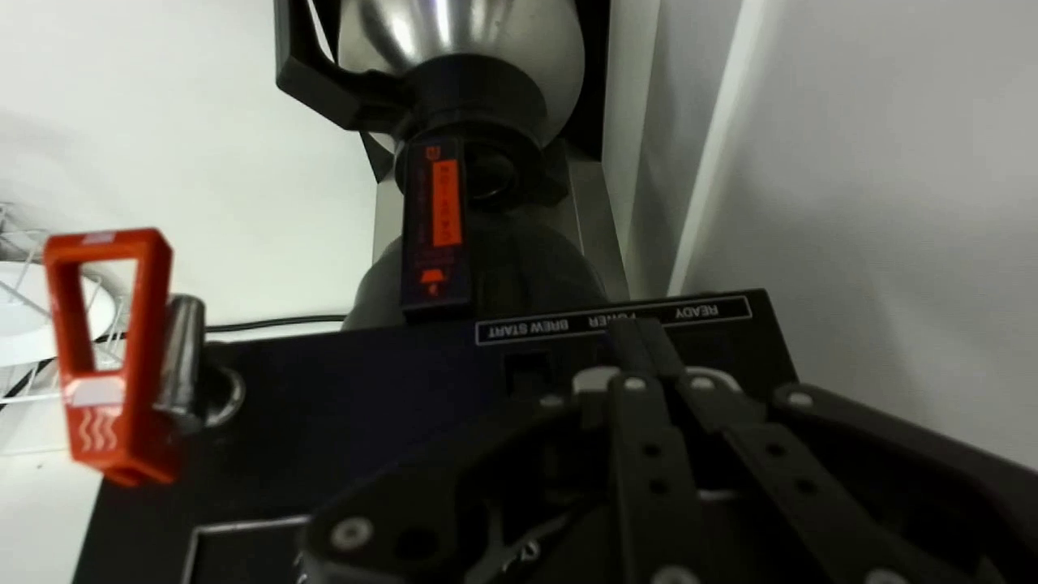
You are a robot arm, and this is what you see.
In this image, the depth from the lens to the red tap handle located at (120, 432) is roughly 0.14 metres.
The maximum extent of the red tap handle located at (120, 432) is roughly 0.06 metres.
